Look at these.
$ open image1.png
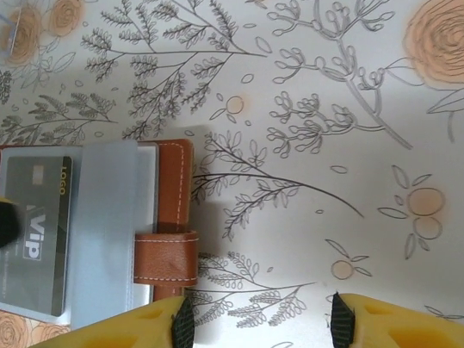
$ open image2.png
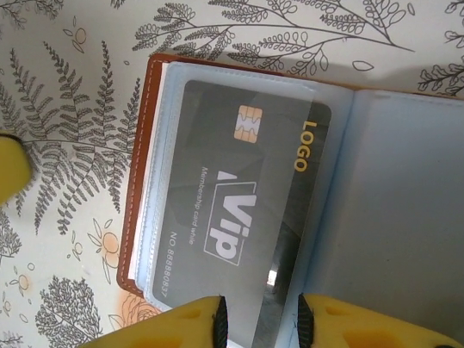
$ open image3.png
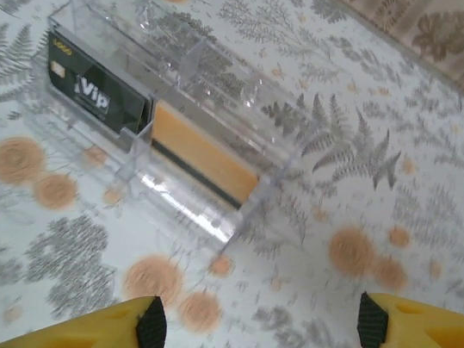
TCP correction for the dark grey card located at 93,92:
left 0.121 m; up 0.028 m
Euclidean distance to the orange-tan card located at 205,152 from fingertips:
0.157 m
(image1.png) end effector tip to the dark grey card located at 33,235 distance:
0.158 m
